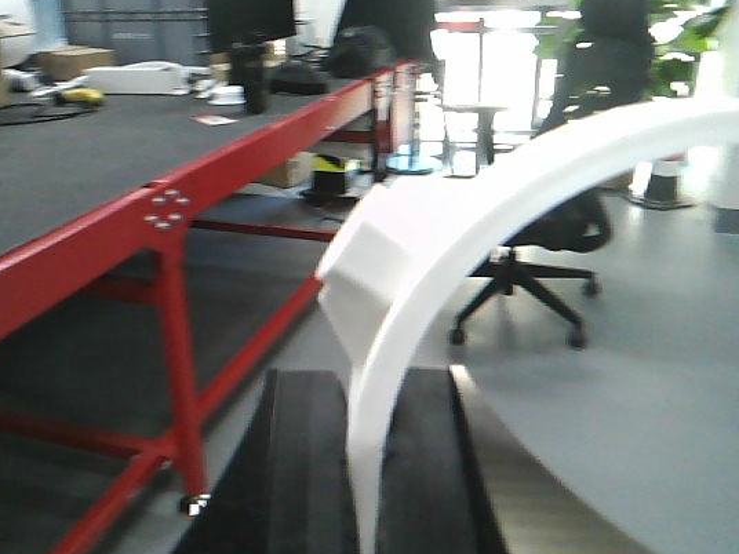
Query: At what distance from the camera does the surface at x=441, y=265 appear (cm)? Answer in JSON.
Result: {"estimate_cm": 8.8}
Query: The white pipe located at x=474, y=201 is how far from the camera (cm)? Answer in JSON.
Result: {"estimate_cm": 9.1}
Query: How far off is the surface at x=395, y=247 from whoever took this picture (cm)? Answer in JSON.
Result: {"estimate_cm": 9.9}
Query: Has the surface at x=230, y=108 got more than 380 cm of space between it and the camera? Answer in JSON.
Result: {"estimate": false}
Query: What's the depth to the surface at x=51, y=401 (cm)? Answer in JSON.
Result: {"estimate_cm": 198.0}
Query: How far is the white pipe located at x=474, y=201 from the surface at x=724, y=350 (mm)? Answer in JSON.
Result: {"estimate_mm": 2297}
